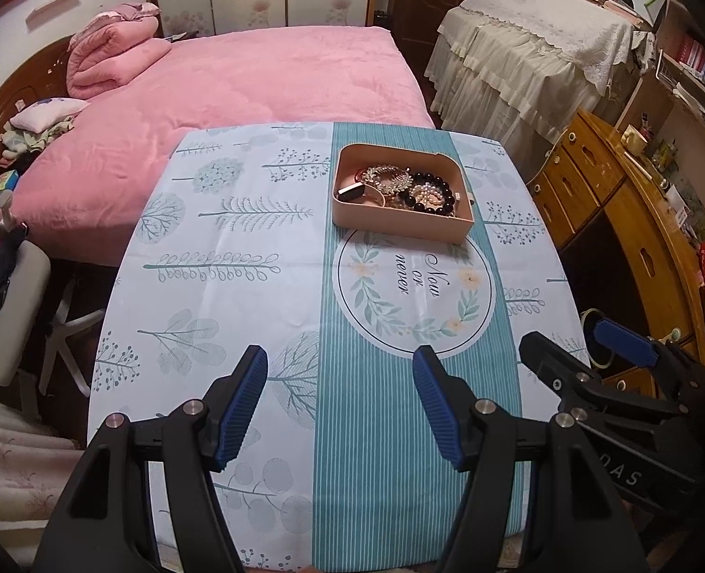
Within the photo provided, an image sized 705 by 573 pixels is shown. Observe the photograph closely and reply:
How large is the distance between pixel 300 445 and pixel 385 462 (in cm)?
8.4

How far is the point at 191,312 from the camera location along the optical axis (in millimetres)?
294

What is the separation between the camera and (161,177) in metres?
0.389

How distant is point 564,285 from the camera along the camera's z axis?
0.358m

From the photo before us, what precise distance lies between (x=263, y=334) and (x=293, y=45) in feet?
4.910

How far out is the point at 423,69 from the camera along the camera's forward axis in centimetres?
213.3

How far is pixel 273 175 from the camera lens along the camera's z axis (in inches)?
15.83

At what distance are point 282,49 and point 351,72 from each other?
1.652 feet

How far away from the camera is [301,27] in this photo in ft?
4.216

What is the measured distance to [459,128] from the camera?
4.595ft

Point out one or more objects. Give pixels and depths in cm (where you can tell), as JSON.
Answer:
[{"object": "black bead bracelet", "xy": [436, 197]}, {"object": "wooden dresser", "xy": [631, 211]}, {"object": "pink bed", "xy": [255, 79], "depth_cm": 82.5}, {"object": "chair", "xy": [15, 314]}, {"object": "pale leaf-print cloth", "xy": [231, 258], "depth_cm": 33.1}, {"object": "pink tray", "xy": [403, 223], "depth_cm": 34.6}]

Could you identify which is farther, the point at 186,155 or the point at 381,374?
the point at 186,155

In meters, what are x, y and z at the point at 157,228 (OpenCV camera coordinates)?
(-0.282, -0.081, 0.343)

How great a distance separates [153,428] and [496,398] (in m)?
0.318

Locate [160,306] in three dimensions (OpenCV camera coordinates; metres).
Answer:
(-0.229, 0.027, 0.292)

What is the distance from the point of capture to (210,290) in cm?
30.8

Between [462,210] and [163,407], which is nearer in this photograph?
[163,407]

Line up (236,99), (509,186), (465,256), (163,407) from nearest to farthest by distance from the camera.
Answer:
(163,407) → (465,256) → (509,186) → (236,99)
